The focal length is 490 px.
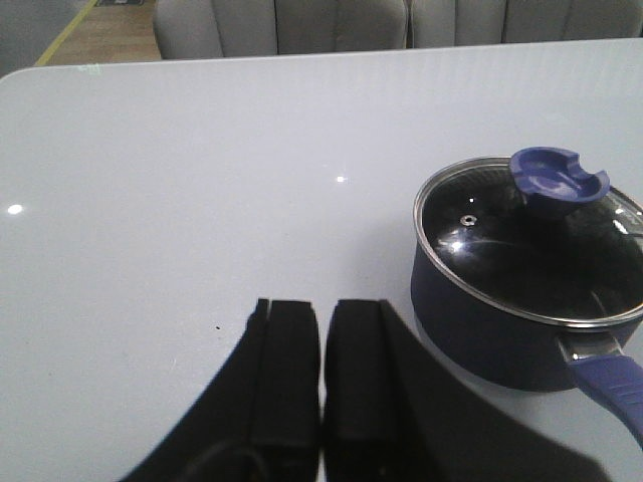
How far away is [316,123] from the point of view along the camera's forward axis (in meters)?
0.648

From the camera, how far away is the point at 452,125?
0.642m

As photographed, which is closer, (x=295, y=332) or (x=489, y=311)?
(x=295, y=332)

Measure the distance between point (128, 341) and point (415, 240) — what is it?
26.6 cm

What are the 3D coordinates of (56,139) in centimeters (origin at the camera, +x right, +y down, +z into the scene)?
(-32.9, -9.9, 61.5)

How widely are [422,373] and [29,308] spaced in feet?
1.384

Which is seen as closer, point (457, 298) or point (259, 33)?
point (457, 298)

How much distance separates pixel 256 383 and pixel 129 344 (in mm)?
339

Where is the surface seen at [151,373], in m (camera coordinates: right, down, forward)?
(-0.127, 0.114, 0.367)

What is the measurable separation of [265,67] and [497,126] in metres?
0.364

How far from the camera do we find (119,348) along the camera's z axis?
38.3 cm

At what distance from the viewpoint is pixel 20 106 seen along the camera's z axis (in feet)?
2.217

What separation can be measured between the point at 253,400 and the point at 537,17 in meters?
1.216

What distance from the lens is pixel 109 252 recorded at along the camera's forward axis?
1.522ft

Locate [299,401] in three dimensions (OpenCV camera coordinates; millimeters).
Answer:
(-4, 30, 81)

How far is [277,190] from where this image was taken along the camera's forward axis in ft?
1.762

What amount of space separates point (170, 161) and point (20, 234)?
6.75 inches

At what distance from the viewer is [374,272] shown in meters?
0.441

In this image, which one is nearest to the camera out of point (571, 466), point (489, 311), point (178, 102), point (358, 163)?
point (571, 466)

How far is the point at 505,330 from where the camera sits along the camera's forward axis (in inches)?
12.17

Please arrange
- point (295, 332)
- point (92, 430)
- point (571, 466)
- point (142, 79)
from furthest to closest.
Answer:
point (142, 79), point (92, 430), point (295, 332), point (571, 466)

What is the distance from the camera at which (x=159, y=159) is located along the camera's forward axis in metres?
0.583

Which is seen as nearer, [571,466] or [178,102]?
[571,466]
